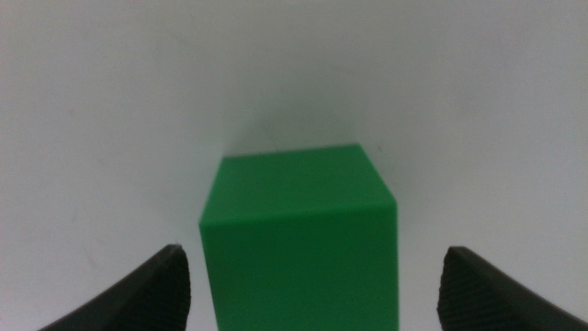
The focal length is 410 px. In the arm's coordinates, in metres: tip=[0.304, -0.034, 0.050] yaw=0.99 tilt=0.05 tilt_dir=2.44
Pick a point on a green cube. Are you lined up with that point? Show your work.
Green cube: at (299, 240)
Where the gripper would land: (316, 276)
Error right in the image ≈ -0.006 m
Error up in the image ≈ 0.016 m
Image right, in the arm's axes = (cos(yaw), sin(yaw)) = (cos(0.99), sin(0.99)) = (0.549, 0.836)
Image up, in the arm's axes = (-sin(yaw), cos(yaw)) = (-0.836, 0.549)
Move = error right * image right + error up * image up = -0.006 * (0.549, 0.836) + 0.016 * (-0.836, 0.549) = (-0.017, 0.004) m
Target = tip + move = (0.304, -0.034) + (-0.017, 0.004) = (0.287, -0.030) m
Distance to move = sqrt((-0.017)^2 + 0.004^2) = 0.017 m
Lined up (within 0.02 m)? 0.017 < 0.02, so yes
